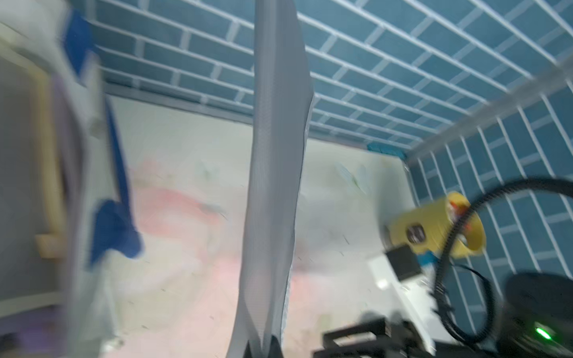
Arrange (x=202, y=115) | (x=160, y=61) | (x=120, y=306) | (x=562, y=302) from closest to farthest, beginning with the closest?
1. (x=562, y=302)
2. (x=120, y=306)
3. (x=160, y=61)
4. (x=202, y=115)

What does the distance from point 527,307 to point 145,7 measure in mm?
496

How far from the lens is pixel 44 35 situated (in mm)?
212

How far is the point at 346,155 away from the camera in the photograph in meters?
0.675

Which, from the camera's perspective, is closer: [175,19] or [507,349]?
[507,349]

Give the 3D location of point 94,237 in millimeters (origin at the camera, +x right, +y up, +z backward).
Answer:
(-132, -37, -171)

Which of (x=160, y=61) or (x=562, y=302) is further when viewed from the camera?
(x=160, y=61)

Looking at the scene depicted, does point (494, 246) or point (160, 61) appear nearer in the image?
point (160, 61)

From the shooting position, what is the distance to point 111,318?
0.318m

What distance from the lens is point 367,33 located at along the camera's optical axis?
447 mm

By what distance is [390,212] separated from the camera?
693 mm

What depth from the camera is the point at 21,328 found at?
179mm

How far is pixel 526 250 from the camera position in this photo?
62.0 cm

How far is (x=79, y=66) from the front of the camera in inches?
7.86

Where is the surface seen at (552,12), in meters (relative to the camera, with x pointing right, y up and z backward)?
(0.427, 0.251, -0.472)

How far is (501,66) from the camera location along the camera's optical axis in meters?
0.572

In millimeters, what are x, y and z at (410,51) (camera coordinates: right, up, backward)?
(219, 213, -498)

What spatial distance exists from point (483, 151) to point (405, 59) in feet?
1.134

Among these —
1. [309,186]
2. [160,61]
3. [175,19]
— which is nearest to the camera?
[175,19]

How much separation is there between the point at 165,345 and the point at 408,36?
576mm

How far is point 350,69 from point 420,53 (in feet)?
0.413

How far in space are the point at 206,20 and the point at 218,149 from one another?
195mm

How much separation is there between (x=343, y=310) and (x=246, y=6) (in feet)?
1.662
